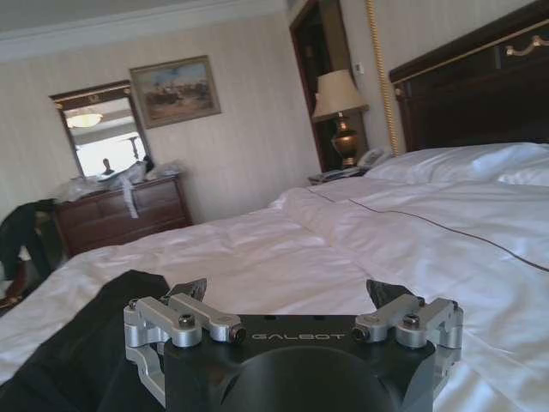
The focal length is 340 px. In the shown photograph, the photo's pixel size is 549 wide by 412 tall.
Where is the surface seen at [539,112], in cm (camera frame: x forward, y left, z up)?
(134.4, -109.2, 39.1)

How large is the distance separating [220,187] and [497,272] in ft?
11.075

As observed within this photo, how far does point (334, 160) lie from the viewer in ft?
12.701

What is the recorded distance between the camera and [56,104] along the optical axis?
127.42 inches

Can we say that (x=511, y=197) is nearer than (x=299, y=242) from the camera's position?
Yes

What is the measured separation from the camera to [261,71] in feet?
12.181

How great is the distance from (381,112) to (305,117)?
4.996 feet

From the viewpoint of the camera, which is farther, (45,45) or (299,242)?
(45,45)

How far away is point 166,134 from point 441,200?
10.482 ft

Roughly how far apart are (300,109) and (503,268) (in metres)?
3.552

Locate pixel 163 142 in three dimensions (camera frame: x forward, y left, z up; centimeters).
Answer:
(356.2, 113.4, 70.8)

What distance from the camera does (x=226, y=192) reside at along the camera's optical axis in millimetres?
3783

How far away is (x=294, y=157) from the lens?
3.918m

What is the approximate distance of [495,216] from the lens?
0.683 m

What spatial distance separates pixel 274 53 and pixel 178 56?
40.63 inches

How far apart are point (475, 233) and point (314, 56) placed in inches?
137.08

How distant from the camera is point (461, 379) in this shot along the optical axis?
0.393 m

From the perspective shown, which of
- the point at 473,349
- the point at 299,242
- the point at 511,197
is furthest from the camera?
the point at 299,242

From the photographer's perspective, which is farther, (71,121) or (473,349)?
(71,121)

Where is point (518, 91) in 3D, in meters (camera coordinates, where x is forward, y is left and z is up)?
(1.398, -1.046, 0.494)

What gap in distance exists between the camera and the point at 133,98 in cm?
342.8

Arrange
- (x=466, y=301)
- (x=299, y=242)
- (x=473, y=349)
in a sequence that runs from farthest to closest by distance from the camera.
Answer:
(x=299, y=242) → (x=466, y=301) → (x=473, y=349)

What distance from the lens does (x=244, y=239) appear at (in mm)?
1280
